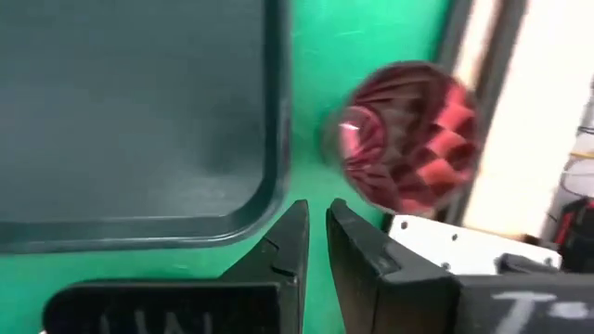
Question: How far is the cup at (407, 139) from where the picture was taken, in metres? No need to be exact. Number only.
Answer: 0.30

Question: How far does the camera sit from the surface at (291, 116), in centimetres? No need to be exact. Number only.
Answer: 28

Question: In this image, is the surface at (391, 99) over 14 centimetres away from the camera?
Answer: Yes.

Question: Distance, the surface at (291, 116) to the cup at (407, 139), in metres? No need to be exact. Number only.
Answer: 0.12

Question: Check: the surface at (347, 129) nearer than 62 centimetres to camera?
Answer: Yes.

